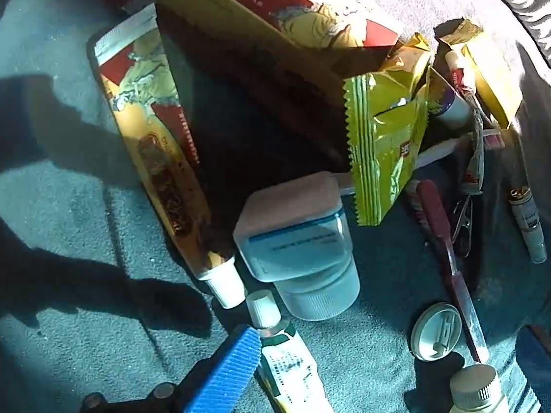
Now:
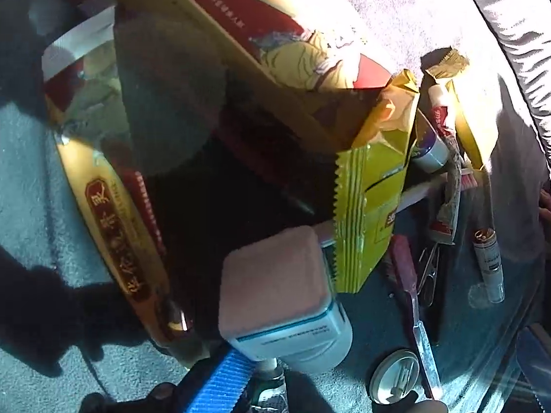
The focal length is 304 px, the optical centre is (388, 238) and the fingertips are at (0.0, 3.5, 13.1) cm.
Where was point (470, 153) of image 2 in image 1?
[495, 113]
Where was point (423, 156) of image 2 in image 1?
[444, 112]
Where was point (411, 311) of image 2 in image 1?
[448, 260]
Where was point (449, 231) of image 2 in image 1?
[476, 181]
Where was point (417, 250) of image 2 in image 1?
[450, 204]
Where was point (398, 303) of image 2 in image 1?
[434, 252]
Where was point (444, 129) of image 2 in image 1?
[462, 88]
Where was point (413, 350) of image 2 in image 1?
[454, 304]
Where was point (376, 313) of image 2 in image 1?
[415, 266]
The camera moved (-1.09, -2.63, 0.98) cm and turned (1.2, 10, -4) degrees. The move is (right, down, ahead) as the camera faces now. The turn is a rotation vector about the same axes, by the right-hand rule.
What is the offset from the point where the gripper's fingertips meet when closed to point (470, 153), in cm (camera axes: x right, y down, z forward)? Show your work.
In image 1: (495, 113)
Lens distortion: too large to triangulate
Depth ≈ 22.7 cm
Right of the camera ≈ 6.4 cm
Down from the camera ≈ -6.7 cm
Offset = (right, down, depth) − fingertips = (6.4, -6.7, 22.7) − (0.0, 3.5, 13.1) = (6.4, -10.2, 9.6) cm
Between the fingers? no
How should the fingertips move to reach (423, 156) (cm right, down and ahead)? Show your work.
In image 1: (444, 112)
Lens distortion: too large to triangulate
Depth ≈ 17.0 cm
Right of the camera = (x − centre x) × depth / focal length = (423 − 388) × 17.0 / 304 = 2.0 cm
Down from the camera = (y − centre y) × depth / focal length = (156 − 238) × 17.0 / 304 = -4.6 cm
Offset = (right, down, depth) − fingertips = (2.0, -4.6, 17.0) − (0.0, 3.5, 13.1) = (2.0, -8.1, 3.9) cm
Between the fingers? no
